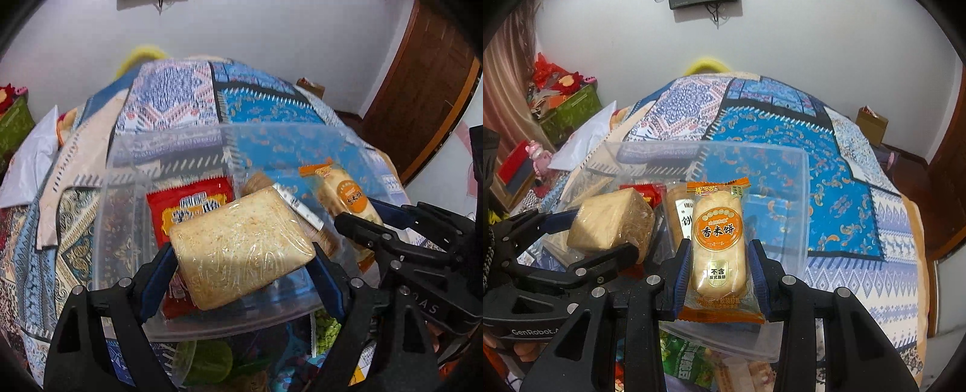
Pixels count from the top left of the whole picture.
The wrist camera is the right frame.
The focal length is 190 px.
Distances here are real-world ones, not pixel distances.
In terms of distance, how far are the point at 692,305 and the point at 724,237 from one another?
47mm

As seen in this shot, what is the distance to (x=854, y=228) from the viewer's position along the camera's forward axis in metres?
0.17

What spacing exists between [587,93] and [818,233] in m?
1.73

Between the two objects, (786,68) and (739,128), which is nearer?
(739,128)

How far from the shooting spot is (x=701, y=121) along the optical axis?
31.7 cm

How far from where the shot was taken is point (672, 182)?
24.5cm

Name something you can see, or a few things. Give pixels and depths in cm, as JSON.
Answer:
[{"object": "wrapped biscuit pack", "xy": [679, 217], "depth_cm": 16.6}, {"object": "orange rice cracker packet", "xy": [717, 235], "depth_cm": 11.2}, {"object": "patchwork bedspread", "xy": [860, 193], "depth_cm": 20.0}]

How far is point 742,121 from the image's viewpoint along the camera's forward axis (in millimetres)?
298

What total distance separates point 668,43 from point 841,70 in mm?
1111

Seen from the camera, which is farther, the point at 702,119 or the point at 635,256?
the point at 702,119

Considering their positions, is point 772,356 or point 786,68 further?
point 786,68

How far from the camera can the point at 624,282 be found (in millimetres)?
158

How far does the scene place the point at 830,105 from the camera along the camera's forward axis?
99.6 cm

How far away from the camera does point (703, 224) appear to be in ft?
0.39

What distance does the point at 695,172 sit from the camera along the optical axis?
248 mm

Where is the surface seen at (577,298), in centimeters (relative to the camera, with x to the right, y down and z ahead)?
(-6.9, 4.8, 6.2)

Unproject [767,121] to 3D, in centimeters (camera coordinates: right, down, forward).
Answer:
(8.4, -13.6, 29.8)

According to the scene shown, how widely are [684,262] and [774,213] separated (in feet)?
0.44
